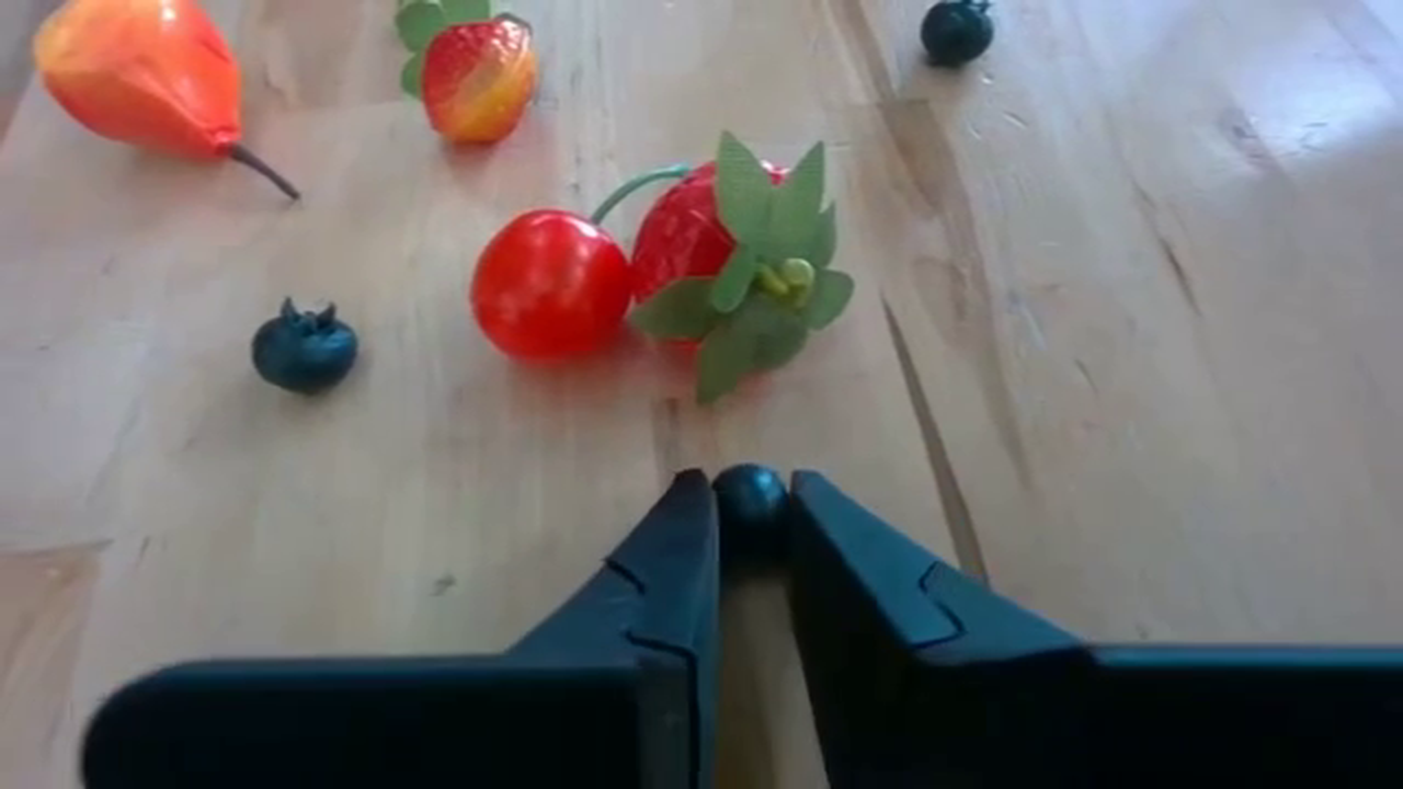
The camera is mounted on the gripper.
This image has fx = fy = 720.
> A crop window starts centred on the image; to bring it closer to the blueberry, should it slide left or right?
Left
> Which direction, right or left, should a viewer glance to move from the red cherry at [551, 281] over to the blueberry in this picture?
Left
